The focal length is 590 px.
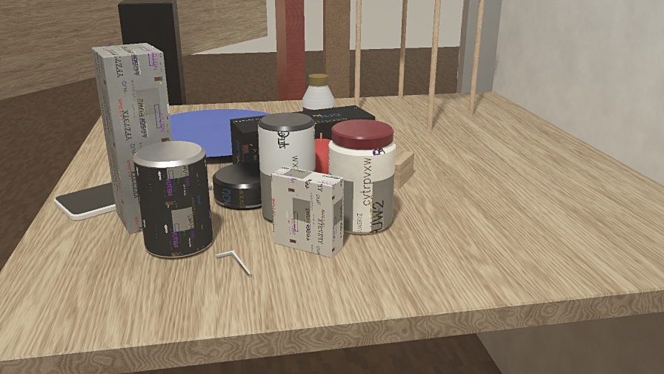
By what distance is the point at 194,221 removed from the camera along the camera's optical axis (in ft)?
2.043

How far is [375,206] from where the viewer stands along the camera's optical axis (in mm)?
669

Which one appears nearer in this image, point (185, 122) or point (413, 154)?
point (413, 154)

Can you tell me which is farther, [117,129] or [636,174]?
[636,174]

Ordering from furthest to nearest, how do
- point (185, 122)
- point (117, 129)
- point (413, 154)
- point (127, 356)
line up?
point (185, 122) > point (413, 154) > point (117, 129) > point (127, 356)

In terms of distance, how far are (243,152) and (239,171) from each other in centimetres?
4.1

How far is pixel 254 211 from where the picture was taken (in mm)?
741

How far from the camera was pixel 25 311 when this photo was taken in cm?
54.4

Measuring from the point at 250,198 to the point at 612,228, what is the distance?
435mm

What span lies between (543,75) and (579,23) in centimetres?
13.8

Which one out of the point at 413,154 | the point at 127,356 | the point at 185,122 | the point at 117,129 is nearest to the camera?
the point at 127,356

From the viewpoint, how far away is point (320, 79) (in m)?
0.910

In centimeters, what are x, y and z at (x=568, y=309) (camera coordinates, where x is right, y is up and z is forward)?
(22.7, -11.7, 57.0)

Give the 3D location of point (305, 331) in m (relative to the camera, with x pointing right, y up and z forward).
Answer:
(-0.023, -0.128, 0.526)

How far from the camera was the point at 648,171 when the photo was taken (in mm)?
848

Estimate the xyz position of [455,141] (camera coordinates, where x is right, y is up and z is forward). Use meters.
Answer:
(0.208, 0.077, 0.998)

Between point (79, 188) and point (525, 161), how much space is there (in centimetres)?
64.9

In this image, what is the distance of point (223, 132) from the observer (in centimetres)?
102.8

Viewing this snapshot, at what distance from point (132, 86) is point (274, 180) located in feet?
0.594

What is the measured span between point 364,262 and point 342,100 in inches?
26.41

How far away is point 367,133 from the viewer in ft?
2.128

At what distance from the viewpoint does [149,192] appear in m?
0.602
